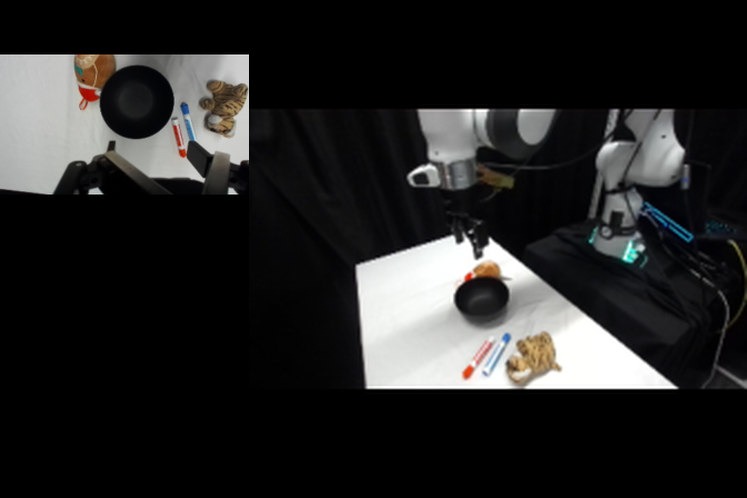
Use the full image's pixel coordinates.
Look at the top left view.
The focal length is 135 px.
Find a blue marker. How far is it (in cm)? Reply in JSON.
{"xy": [188, 120], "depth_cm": 37.2}
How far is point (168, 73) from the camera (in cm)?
35.7
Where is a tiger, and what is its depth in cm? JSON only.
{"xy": [225, 107], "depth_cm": 31.0}
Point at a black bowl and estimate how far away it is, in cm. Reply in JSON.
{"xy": [137, 101], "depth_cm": 37.6}
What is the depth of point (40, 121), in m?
0.41
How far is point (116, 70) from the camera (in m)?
0.36
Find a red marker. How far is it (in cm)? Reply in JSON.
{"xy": [178, 137], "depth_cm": 38.6}
